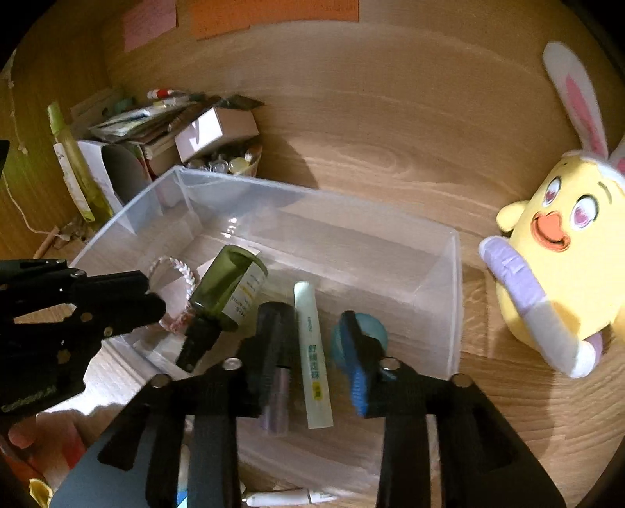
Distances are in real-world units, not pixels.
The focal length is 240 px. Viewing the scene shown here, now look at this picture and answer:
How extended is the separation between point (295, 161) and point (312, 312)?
0.198 m

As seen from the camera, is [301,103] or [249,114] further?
[249,114]

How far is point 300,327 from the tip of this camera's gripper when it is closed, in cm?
3.2

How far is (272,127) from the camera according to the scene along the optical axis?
26.0cm

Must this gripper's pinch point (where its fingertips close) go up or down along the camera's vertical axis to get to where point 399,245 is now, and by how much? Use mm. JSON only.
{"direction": "up", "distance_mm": 47}

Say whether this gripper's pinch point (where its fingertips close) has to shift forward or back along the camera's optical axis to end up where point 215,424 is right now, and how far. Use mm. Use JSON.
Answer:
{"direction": "back", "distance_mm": 77}

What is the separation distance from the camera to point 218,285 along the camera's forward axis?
0.498 ft

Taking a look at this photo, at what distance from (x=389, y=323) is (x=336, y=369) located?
57mm

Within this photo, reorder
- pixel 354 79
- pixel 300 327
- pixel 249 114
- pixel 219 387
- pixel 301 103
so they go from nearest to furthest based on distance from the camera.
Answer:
pixel 219 387 < pixel 300 327 < pixel 354 79 < pixel 301 103 < pixel 249 114

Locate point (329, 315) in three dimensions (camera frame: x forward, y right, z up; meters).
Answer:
(0.189, 0.017, -0.044)

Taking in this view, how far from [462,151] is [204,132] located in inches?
10.55

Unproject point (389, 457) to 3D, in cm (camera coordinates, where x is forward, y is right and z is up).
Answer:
(4.3, 2.1, -5.0)

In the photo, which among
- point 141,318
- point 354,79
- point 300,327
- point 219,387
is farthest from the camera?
point 354,79

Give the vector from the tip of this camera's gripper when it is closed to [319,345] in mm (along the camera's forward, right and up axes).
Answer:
(22, 7, -19)

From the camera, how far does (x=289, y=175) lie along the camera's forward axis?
11.78 inches

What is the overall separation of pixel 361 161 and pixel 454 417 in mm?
255

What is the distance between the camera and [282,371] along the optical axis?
13.5cm

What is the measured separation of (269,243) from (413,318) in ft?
0.480

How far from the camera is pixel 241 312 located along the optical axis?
15.5cm

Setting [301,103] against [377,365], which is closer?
[377,365]

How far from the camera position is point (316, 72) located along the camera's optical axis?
0.193 metres

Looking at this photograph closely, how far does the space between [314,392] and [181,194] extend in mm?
221

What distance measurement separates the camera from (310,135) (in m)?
0.251

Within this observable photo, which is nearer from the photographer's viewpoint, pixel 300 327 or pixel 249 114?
pixel 300 327

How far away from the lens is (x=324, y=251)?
207 mm

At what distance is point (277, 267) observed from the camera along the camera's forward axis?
0.220 m

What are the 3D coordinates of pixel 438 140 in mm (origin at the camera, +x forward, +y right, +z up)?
(196, 132, 120)
